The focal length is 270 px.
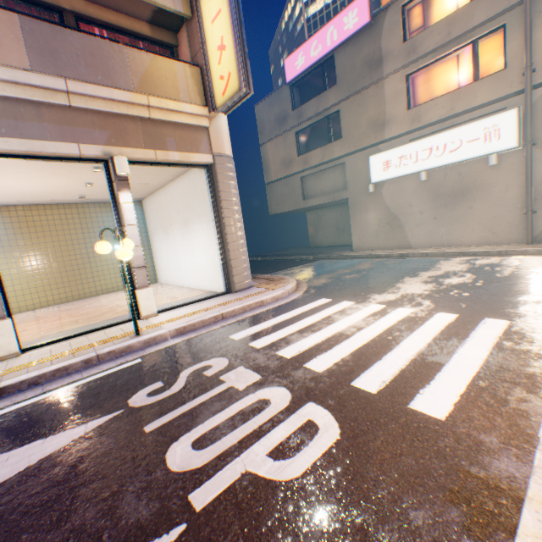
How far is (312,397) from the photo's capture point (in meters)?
3.32

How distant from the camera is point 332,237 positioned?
23.5 m

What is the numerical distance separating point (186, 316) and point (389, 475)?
5.84m

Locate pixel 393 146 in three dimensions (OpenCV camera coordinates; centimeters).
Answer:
(634, -647, 1404)

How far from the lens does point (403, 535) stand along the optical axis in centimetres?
176

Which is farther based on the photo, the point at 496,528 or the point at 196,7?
the point at 196,7

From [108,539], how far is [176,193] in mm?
10677

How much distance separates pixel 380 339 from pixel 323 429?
2.36m

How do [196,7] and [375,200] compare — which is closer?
[196,7]

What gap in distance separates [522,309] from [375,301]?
2686mm

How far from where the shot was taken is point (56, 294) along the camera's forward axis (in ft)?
39.4

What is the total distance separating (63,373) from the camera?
4.88 metres

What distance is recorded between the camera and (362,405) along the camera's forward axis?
10.0ft

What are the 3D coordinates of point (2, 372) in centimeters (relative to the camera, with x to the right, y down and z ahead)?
(-491, 185, 496)

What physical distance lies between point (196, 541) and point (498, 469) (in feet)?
7.62

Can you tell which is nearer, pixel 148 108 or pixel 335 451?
pixel 335 451

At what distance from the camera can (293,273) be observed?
42.8 feet

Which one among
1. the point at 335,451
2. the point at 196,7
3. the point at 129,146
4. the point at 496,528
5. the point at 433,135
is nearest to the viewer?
the point at 496,528

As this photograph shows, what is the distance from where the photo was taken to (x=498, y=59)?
1092cm

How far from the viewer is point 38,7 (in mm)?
6836

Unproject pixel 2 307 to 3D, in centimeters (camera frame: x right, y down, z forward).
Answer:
(-556, 76, 561)

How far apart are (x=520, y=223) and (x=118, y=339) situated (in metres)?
14.7

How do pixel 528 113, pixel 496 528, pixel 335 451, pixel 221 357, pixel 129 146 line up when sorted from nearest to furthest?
pixel 496 528 → pixel 335 451 → pixel 221 357 → pixel 129 146 → pixel 528 113
